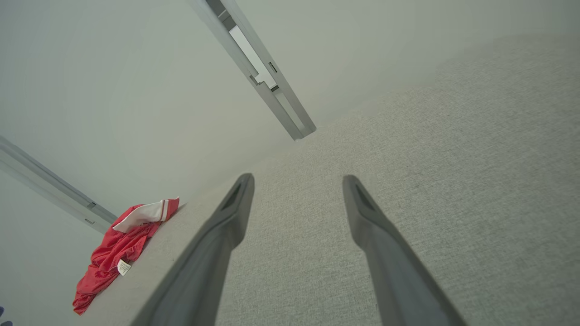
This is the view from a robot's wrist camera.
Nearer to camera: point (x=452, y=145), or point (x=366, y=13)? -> point (x=452, y=145)
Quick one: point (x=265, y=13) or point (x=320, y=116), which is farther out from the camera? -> point (x=320, y=116)
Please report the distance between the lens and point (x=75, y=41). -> around 65 cm
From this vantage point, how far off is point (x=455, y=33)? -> around 61 cm
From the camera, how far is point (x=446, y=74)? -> around 35 cm
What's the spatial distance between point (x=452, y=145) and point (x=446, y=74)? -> around 18 cm
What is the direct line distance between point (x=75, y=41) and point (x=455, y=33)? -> around 113 cm
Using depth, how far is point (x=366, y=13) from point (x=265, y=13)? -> around 27 cm
